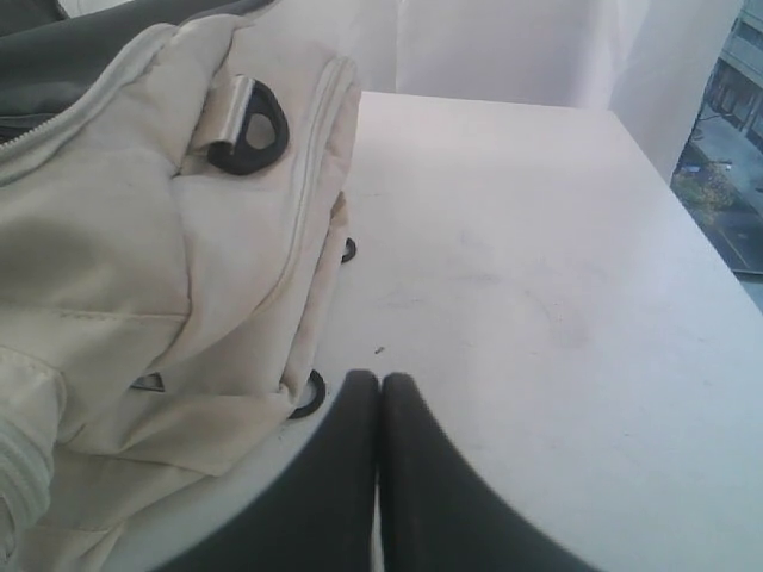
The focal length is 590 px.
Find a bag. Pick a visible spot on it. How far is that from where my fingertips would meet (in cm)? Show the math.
Where the fingertips would meet: pixel (377, 415), depth ≈ 12.0 cm
Bag: pixel (171, 250), depth ≈ 18.8 cm
Forward = object depth - fingertip depth = 18.8 - 12.0 = 6.8 cm
Right of the fingertips ≈ -6.6 cm
Down from the fingertips ≈ -3.5 cm
Straight-line distance = √(forward² + right² + down²) = √(6.8² + (-6.6)² + (-3.5)²) = 10.1 cm
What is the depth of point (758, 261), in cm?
176.9
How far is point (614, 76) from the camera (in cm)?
72.1
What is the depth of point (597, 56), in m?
0.724
